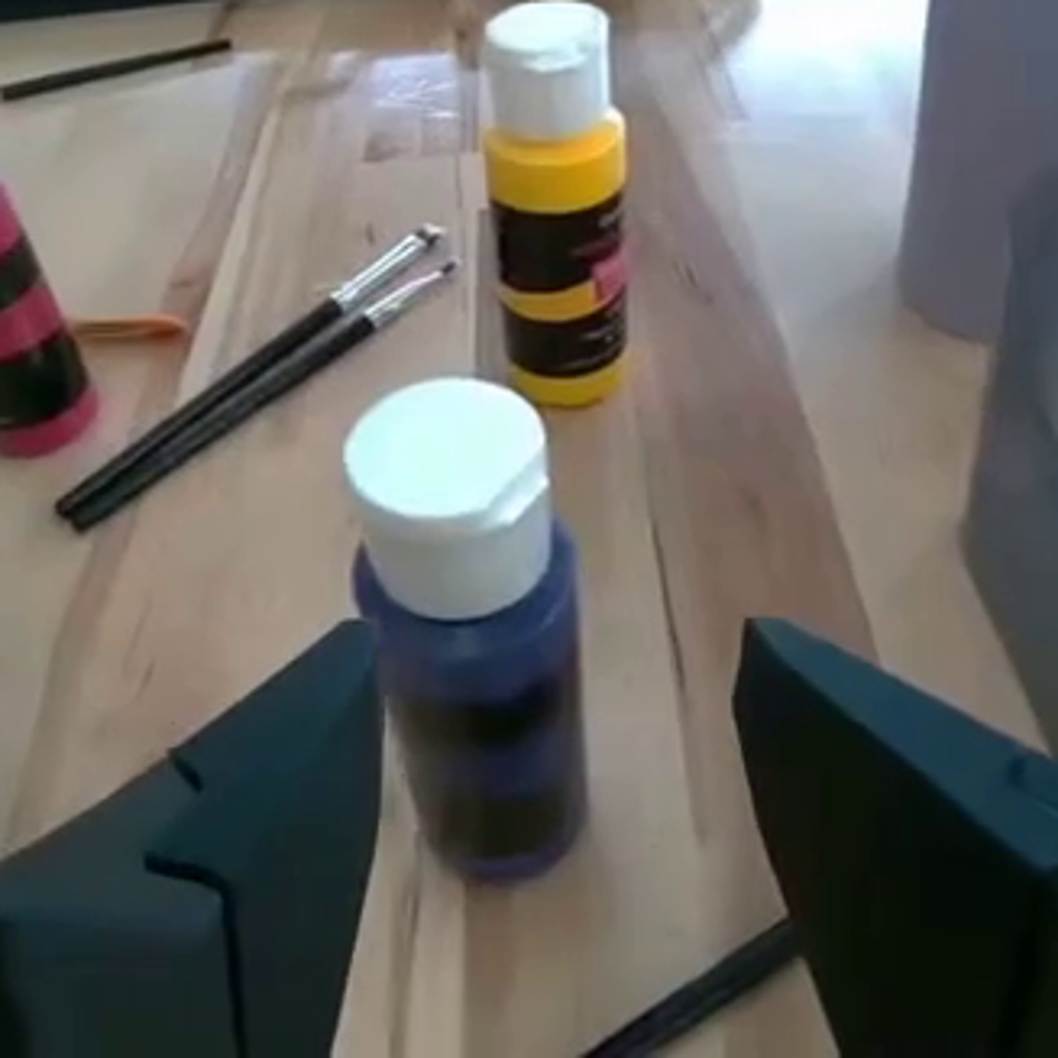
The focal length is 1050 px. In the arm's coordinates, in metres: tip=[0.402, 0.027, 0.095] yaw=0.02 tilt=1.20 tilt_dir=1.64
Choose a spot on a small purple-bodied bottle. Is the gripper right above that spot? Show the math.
Small purple-bodied bottle: at (467, 561)
Where the gripper would land: (616, 1022)
Error right in the image ≈ -0.014 m
Error up in the image ≈ 0.023 m
Image right, in the arm's axes = (cos(yaw), sin(yaw)) = (cos(0.02), sin(0.02)) = (1.000, 0.020)
Image up, in the arm's axes = (-sin(yaw), cos(yaw)) = (-0.020, 1.000)
Move = error right * image right + error up * image up = -0.014 * (1.000, 0.020) + 0.023 * (-0.020, 1.000) = (-0.014, 0.023) m
Target = tip + move = (0.402, 0.027) + (-0.014, 0.023) = (0.388, 0.050) m
Length of the move = sqrt((-0.014)^2 + 0.023^2) = 0.027 m
Lined up (within 0.02 m)? 0.027 >= 0.02, so no
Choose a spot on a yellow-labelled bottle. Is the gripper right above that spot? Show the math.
Yellow-labelled bottle: at (561, 134)
Where the gripper would land: (616, 1022)
Error right in the image ≈ 0.006 m (measured parallel to the ground, though from here the point appears left of the landing spot)
Error up in the image ≈ 0.153 m
Image right, in the arm's axes = (cos(yaw), sin(yaw)) = (cos(0.02), sin(0.02)) = (1.000, 0.020)
Image up, in the arm's axes = (-sin(yaw), cos(yaw)) = (-0.020, 1.000)
Move = error right * image right + error up * image up = 0.006 * (1.000, 0.020) + 0.153 * (-0.020, 1.000) = (0.003, 0.153) m
Target = tip + move = (0.402, 0.027) + (0.003, 0.153) = (0.405, 0.180) m
Length of the move = sqrt(0.003^2 + 0.153^2) = 0.153 m
Lined up (within 0.02 m)? 0.153 >= 0.02, so no
